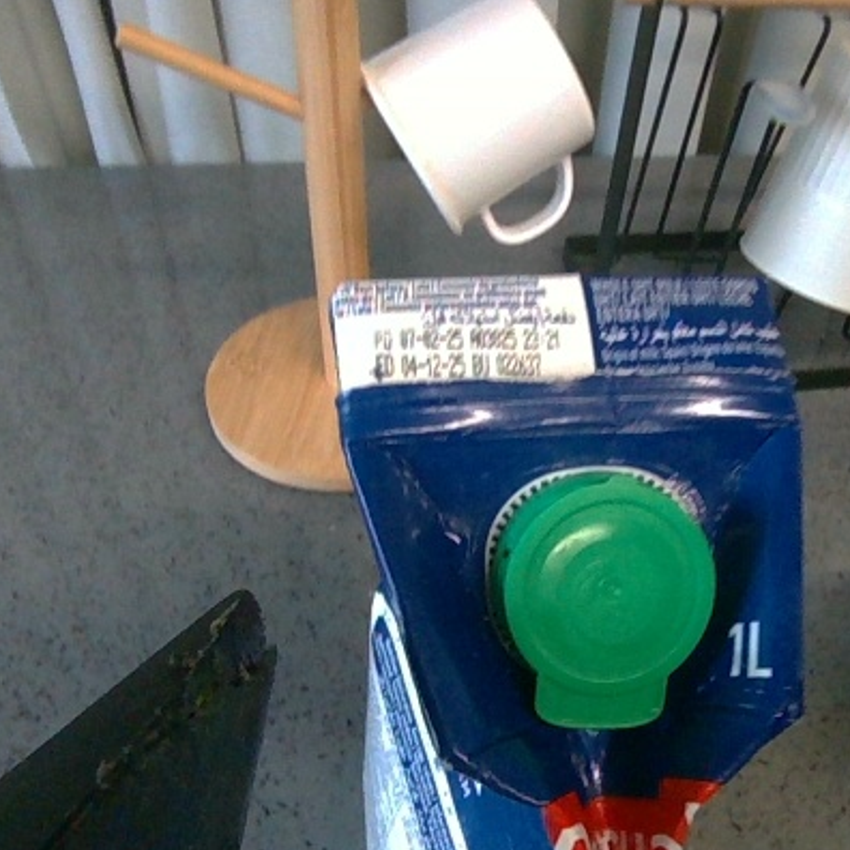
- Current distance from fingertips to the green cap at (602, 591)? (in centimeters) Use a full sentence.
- Measured at the fingertips, my distance to the green cap at (602, 591) is 1.0 cm.
